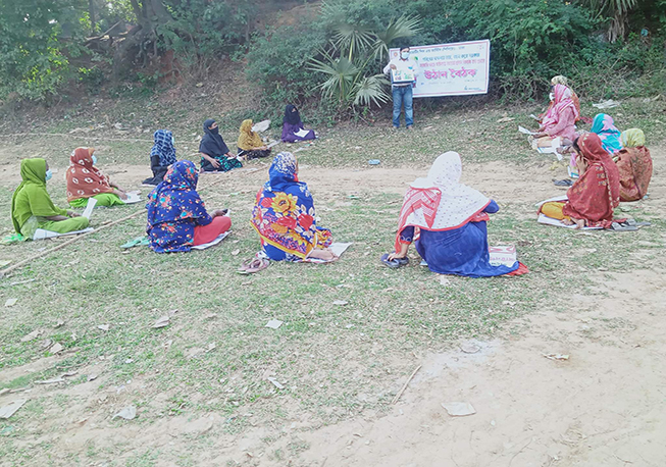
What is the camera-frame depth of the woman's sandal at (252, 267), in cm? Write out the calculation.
Edges: (237, 272), (268, 259)
Real span across the view ≈ 34.8 cm
Span in pixels = √((268 − 237)² + (272 − 259)²) = 34 px
Focal length ≈ 520 px
Distance from the camera = focal length × real span / span in pixels = 520 × 34.8 / 34 = 532.2 cm
